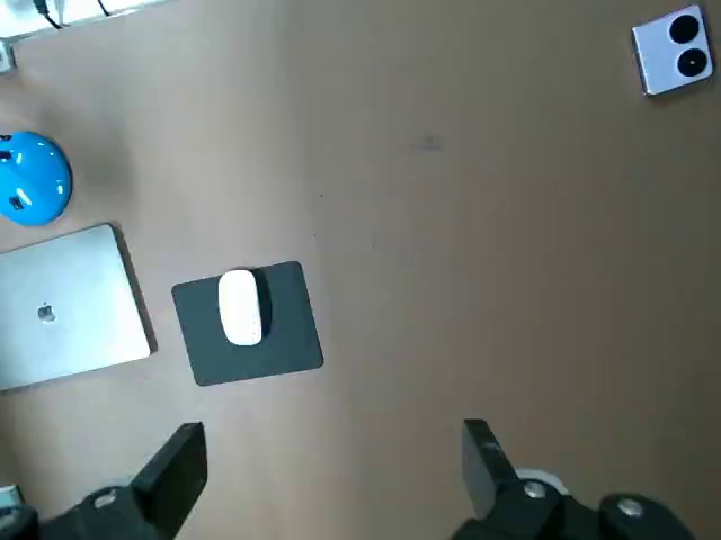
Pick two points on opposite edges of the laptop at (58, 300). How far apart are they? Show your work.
Actual size ≈ 21.3 cm
Edge pixels: (45, 241), (76, 373)
Size in pixels = √((76 − 45)² + (373 − 241)²) = 136 px
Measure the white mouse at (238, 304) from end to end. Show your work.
Actual size ≈ 11.1 cm
Edge pixels: (234, 270), (244, 345)
Size in pixels = √((244 − 234)² + (345 − 270)²) = 76 px
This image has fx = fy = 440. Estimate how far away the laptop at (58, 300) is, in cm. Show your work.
Distance from the camera = focal length × actual size ÷ size in pixels = 440 × 21.3 ÷ 136 = 68.9 cm
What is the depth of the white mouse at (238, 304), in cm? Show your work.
Distance from the camera = focal length × actual size ÷ size in pixels = 440 × 11.1 ÷ 76 = 64.3 cm
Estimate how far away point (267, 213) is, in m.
0.620
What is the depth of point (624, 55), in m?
0.535
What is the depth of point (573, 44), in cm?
54.0
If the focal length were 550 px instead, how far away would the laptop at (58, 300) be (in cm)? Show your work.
Distance from the camera = focal length × actual size ÷ size in pixels = 550 × 21.3 ÷ 136 = 86.1 cm
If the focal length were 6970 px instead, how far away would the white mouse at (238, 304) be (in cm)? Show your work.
Distance from the camera = focal length × actual size ÷ size in pixels = 6970 × 11.1 ÷ 76 = 1018.0 cm
